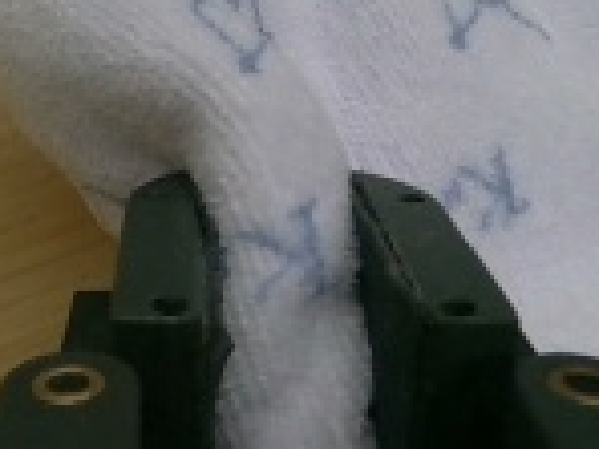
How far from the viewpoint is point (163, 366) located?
0.250 feet

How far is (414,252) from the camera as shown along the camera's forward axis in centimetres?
8.7

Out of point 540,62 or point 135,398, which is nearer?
point 135,398

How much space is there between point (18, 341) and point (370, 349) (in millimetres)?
83

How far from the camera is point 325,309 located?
0.304ft

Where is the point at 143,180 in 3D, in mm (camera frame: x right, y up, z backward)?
(-19, 5, -103)

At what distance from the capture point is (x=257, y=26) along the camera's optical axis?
0.098m

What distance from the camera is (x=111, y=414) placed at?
0.218 feet

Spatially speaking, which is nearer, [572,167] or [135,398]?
[135,398]

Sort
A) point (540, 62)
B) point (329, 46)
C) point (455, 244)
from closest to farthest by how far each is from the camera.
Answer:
1. point (455, 244)
2. point (329, 46)
3. point (540, 62)

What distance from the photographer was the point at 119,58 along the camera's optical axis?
9.0 cm

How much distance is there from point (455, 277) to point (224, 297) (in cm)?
2.3

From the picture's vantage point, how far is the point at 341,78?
110mm

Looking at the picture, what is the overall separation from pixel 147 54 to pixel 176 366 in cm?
3.4

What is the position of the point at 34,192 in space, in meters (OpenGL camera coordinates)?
(-0.054, 0.007, -0.173)

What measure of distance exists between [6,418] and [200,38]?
0.046 m

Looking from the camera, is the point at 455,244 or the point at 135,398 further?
the point at 455,244

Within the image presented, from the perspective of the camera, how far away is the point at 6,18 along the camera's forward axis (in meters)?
0.092

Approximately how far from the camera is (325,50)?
0.110m

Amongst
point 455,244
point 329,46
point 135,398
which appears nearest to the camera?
point 135,398

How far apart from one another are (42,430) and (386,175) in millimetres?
54

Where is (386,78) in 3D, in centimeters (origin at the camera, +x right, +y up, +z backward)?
(1.1, 1.9, -11.4)
